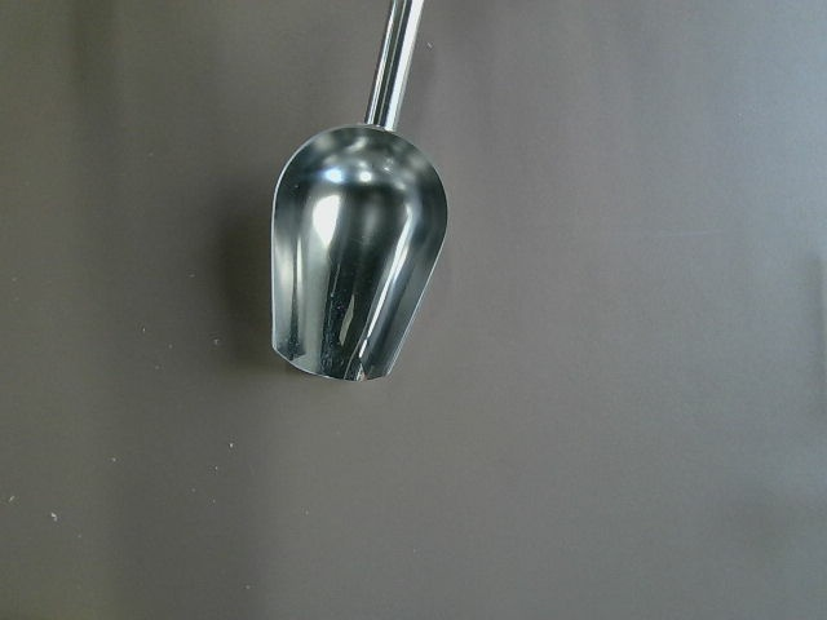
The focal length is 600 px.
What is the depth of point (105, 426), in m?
0.356
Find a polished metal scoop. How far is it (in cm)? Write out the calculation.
Position in the image: (355, 286)
Endpoints: (275, 190), (443, 190)
Size in the image = 443 - 275 = 168 px
Physical size ≈ 9.1 cm
Depth = focal length * physical size / size in the image = 600 * 9.1 / 168 = 32.5 cm
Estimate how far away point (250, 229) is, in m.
0.362
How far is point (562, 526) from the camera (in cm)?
36.6
